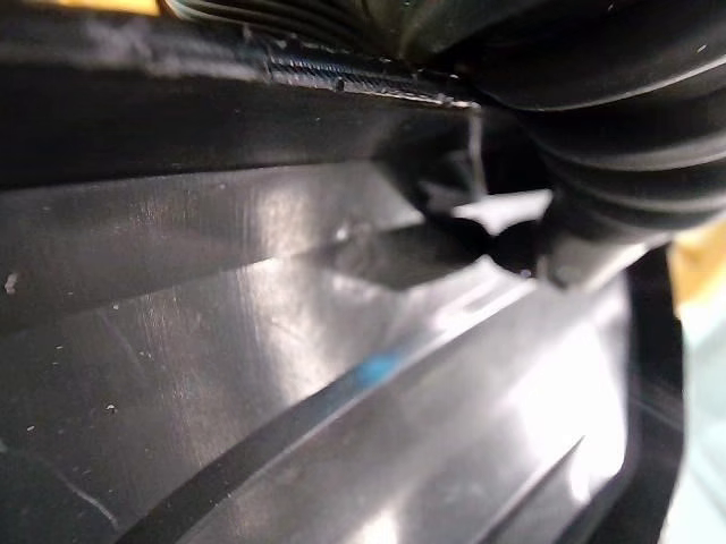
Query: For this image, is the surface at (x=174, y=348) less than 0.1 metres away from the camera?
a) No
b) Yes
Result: b)
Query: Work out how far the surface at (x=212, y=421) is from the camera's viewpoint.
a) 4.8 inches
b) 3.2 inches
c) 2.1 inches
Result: b)
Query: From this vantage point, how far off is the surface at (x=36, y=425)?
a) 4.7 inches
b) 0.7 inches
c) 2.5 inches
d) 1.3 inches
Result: c)
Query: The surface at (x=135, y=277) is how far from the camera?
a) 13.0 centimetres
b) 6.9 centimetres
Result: b)
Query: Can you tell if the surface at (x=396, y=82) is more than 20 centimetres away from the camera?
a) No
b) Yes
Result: a)
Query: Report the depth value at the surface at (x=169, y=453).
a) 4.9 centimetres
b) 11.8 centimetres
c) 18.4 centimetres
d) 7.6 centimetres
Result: d)
